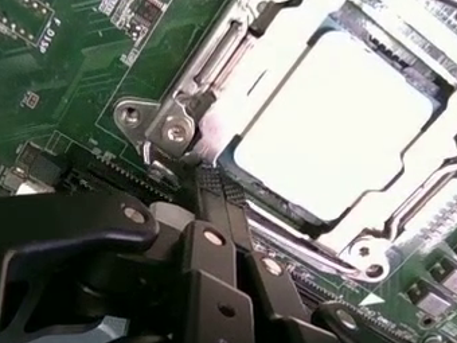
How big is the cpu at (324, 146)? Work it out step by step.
Real size ≈ 4.4 cm
Opposite edges: (284, 198), (389, 65)
Apparent size = √((389 − 284)² + (198 − 65)²) = 169 px
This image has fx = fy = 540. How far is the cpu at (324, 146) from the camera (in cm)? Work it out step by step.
Depth = focal length × real size ÷ apparent size = 540 × 4.4 ÷ 169 = 14.1 cm
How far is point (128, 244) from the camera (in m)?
0.106
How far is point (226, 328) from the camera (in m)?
0.087
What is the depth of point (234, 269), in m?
0.109
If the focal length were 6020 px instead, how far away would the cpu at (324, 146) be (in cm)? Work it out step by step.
Depth = focal length × real size ÷ apparent size = 6020 × 4.4 ÷ 169 = 156.7 cm
